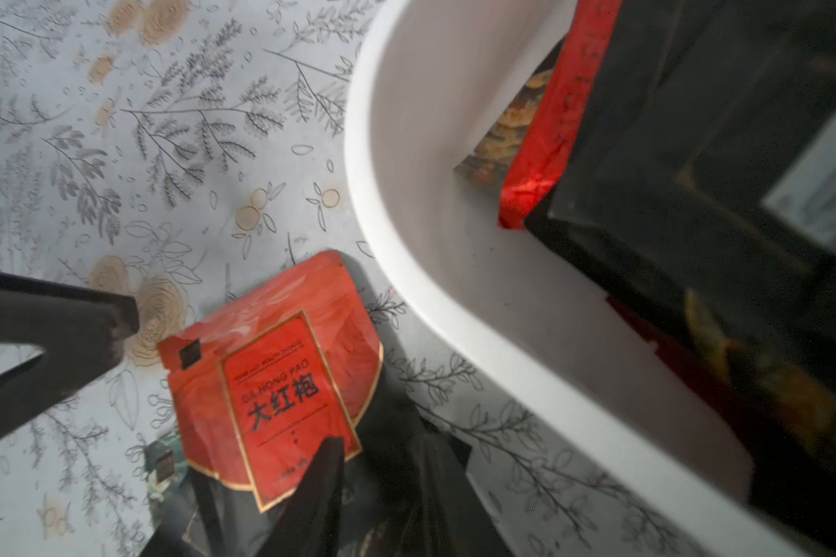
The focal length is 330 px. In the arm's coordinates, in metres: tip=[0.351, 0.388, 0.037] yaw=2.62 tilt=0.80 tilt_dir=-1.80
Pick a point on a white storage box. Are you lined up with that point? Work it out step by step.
White storage box: pixel (583, 365)
Going straight down, the gripper lands at: (391, 449)
Offset right in the image ≈ 0.059 m
Offset up in the image ≈ 0.024 m
Image right, in the arm's axes = (cos(yaw), sin(yaw)) = (cos(2.62), sin(2.62)) = (-0.867, 0.498)
Image up, in the arm's axes = (-sin(yaw), cos(yaw)) = (-0.498, -0.867)
Move = offset right × image right + offset up × image up = 0.059 × (-0.867, 0.498) + 0.024 × (-0.498, -0.867) = (-0.063, 0.009) m
Target = tip + move = (0.351, 0.388) + (-0.063, 0.009) = (0.288, 0.397) m
Length of the move = √((-0.063)² + 0.009²) = 0.064 m
Lined up (within 0.02 m)? 0.064 ≥ 0.02, so no
